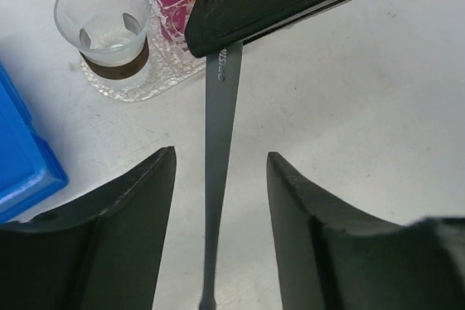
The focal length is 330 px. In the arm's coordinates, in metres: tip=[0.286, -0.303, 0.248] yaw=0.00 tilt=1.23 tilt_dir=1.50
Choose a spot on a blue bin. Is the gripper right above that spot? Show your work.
Blue bin: at (13, 169)
Going straight down, the gripper lands at: (219, 157)
Gap right in the picture ≈ -0.186 m
Gap up in the picture ≈ 0.027 m (measured parallel to the ground, though from here the point appears below the landing spot)
Picture right, in the arm's axes = (cos(yaw), sin(yaw)) = (cos(0.00), sin(0.00)) = (1.000, 0.000)
Picture up, in the arm's axes = (-sin(yaw), cos(yaw)) = (0.000, 1.000)
Move = gap right × picture right + gap up × picture up = -0.186 × (1.000, 0.000) + 0.027 × (0.000, 1.000) = (-0.186, 0.027) m
New position = tip + move = (0.286, -0.303) + (-0.186, 0.027) = (0.100, -0.276) m
Length of the move = √((-0.186)² + 0.027²) = 0.188 m
Lined up (within 0.02 m)? 0.188 ≥ 0.02, so no
